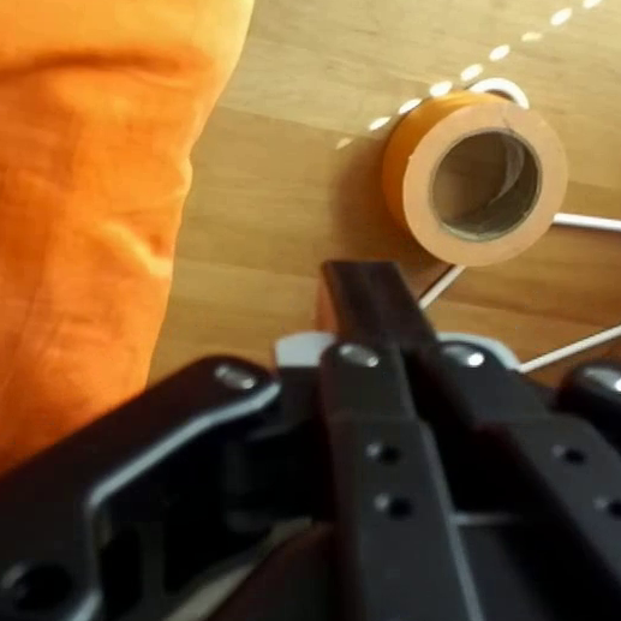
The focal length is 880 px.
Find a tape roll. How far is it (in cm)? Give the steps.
Pixel: (479, 237)
Endpoints: (412, 111), (537, 237)
Apparent size = sqrt((537 - 412)^2 + (237 - 111)^2) = 177 px
True size: about 12.6 cm
Distance from the camera = focal length * true size / apparent size = 880 * 12.6 / 177 = 62.6 cm
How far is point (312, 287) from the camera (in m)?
0.66
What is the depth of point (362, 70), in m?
0.62
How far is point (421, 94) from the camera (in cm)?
63.1
